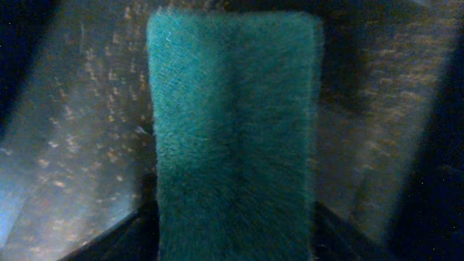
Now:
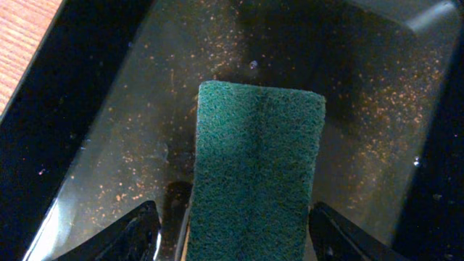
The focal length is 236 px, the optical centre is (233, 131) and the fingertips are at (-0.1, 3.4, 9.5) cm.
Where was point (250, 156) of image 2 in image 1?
[226, 110]
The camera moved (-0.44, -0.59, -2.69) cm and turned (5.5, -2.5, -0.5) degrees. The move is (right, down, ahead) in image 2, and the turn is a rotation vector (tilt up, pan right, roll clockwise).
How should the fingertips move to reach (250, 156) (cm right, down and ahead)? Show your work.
In image 1: (226, 110)
Lens distortion: too large to triangulate
Depth by eye: about 9.5 cm
Right of the camera = (x - centre x) * depth / focal length = (250 - 233) * 9.5 / 236 = 0.7 cm
Down from the camera = (y - centre y) * depth / focal length = (156 - 131) * 9.5 / 236 = 1.0 cm
Offset = (right, down, depth) - fingertips = (0.7, 1.0, 9.5) - (-0.1, 3.4, 9.5) = (0.8, -2.4, 0.0) cm
Between the fingers? no
